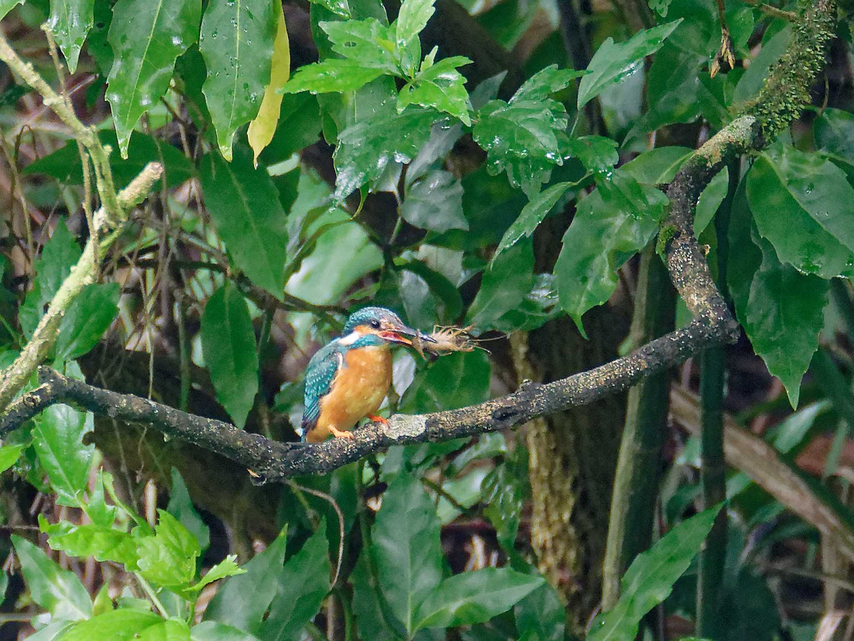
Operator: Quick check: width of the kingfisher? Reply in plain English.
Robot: The kingfisher: about 71mm.
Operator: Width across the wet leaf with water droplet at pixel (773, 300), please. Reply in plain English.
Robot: Looks like 69mm.
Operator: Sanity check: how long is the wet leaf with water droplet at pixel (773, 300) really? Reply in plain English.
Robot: My estimate is 159mm.
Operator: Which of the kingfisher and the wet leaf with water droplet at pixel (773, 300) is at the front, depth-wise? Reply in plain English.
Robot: The wet leaf with water droplet, by the look of it.
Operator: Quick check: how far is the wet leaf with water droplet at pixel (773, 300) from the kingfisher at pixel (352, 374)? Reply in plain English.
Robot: About 387mm apart.
